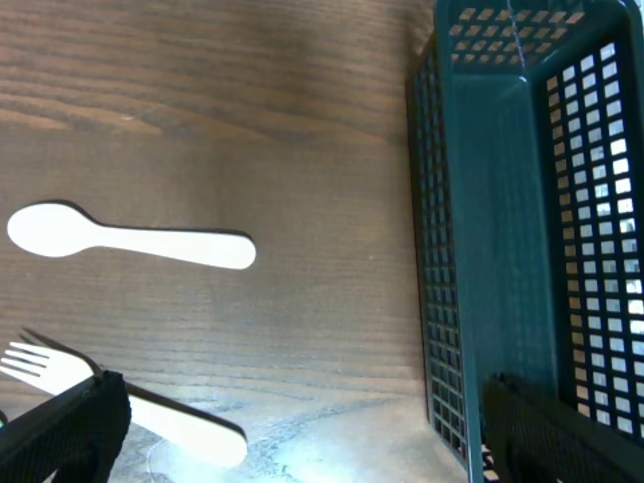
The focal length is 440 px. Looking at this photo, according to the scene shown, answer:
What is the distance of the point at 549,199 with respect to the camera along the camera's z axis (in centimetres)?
33.2

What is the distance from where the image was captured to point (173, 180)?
0.964 feet

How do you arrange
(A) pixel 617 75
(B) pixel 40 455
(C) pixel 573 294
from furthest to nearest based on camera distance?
(C) pixel 573 294 > (A) pixel 617 75 > (B) pixel 40 455

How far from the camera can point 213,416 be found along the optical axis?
0.935 ft

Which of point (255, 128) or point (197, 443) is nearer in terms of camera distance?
point (197, 443)

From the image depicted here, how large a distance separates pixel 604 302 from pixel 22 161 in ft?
1.28

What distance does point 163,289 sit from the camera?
28.6 centimetres

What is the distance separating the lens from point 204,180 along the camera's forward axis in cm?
29.7

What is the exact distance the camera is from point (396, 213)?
12.61 inches

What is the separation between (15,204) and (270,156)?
0.17m

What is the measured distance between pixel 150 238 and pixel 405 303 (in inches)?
7.21

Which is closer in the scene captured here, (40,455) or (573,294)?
(40,455)

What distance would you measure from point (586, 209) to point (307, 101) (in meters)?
0.20

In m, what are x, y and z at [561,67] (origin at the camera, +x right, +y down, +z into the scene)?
(0.169, -0.123, 0.314)

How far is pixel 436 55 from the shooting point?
0.811 ft

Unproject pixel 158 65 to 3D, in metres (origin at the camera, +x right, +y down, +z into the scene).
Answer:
(-0.114, -0.124, 0.299)

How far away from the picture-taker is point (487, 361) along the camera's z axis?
1.042ft

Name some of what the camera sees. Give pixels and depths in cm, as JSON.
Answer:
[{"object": "green basket", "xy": [540, 230], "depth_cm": 33.4}, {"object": "white spoon", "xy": [130, 240], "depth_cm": 28.5}]
